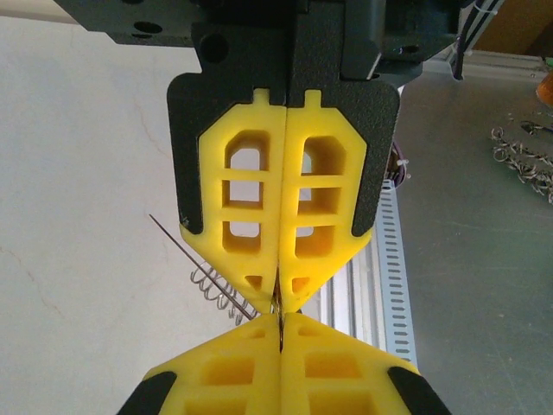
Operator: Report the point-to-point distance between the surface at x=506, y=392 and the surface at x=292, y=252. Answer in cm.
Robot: 50.7
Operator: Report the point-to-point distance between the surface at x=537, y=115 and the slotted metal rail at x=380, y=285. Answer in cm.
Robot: 46.2
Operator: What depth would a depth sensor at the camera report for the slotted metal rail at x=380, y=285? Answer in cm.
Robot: 48.8
